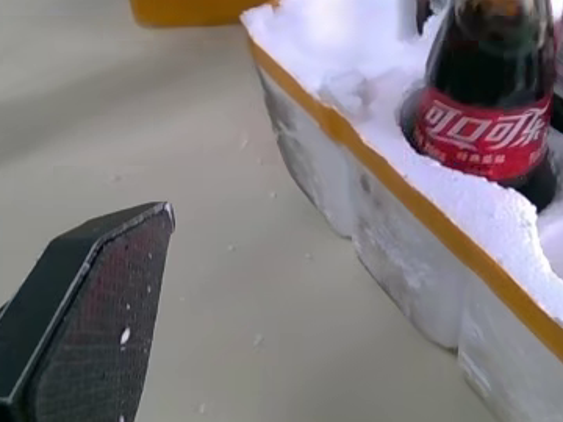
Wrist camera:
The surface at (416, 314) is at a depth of 0.273 meters.
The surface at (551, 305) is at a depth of 0.172 meters.
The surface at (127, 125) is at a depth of 0.416 meters.
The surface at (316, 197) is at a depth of 0.326 meters.
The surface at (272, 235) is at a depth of 0.333 meters.
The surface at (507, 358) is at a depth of 0.210 meters.
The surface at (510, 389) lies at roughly 0.222 meters from the camera.
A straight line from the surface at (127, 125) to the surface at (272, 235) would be 0.147 meters long.
